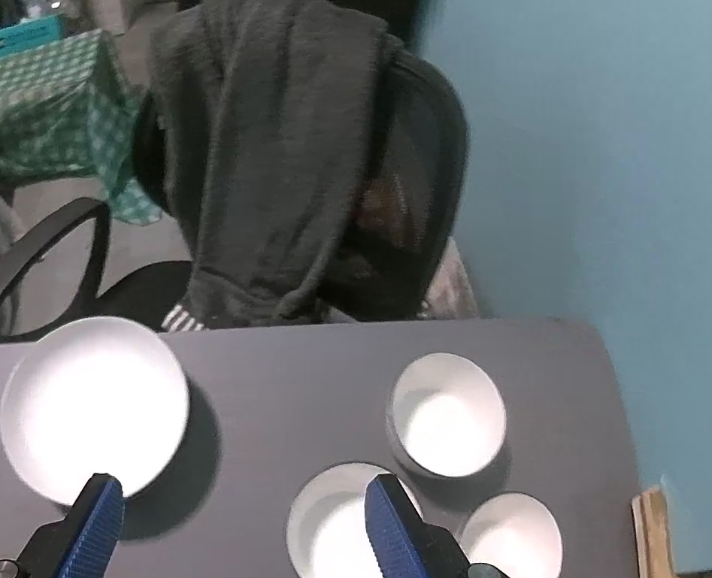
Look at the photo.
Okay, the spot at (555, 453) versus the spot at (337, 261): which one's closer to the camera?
the spot at (555, 453)
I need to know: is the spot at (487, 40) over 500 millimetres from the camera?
yes
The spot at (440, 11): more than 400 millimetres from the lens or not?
yes
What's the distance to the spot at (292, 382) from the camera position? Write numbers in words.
four hundred one millimetres
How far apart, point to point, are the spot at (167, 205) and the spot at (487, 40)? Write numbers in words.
five hundred sixty-eight millimetres
